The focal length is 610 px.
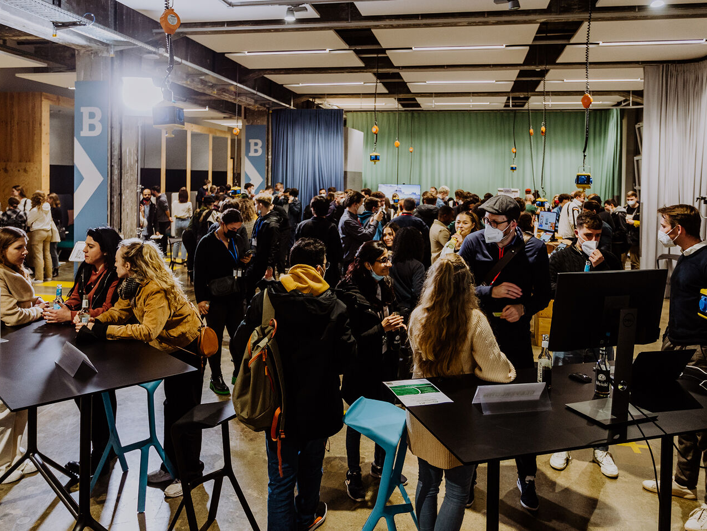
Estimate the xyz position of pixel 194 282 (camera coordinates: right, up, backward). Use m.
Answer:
(-1.15, -0.12, -4.40)

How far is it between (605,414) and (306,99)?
11724mm

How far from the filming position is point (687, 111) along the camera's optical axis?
8123mm

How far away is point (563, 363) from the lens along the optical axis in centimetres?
372

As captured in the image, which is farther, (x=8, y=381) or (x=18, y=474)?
(x=18, y=474)

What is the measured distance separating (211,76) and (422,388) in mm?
7497

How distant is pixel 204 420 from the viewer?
2.54 m

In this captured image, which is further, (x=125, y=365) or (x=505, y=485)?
(x=505, y=485)

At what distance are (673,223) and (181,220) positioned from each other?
869 cm

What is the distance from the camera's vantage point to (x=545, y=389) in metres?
2.35

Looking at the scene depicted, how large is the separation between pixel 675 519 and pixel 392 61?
7.57 m

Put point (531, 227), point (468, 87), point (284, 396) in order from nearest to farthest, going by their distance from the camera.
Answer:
1. point (284, 396)
2. point (531, 227)
3. point (468, 87)

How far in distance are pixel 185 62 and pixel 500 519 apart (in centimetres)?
680

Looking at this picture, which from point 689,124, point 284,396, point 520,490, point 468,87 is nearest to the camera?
point 284,396

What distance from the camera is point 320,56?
868cm

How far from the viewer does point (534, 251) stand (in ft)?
10.5

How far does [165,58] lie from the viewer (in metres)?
7.14

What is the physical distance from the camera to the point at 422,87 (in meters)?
11.7

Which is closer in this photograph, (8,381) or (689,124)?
(8,381)

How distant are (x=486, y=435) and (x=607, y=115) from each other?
51.1 ft

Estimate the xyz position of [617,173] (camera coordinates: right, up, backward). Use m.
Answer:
(6.42, 2.22, -14.65)

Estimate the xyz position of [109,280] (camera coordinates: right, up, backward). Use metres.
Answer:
(-1.35, -0.08, -3.37)

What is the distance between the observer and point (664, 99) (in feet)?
27.5
